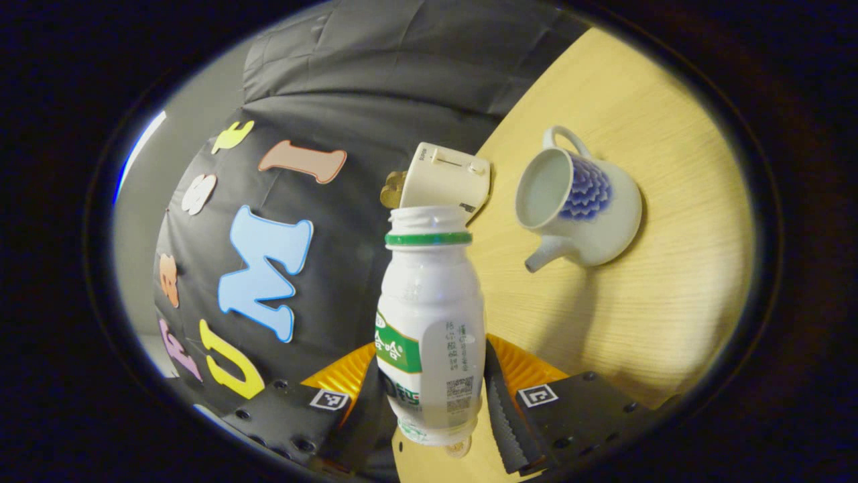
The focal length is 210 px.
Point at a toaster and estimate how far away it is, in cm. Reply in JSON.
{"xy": [446, 178], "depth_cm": 36.1}
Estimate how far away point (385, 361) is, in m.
0.094
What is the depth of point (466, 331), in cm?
8.7
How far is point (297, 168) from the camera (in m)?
0.533
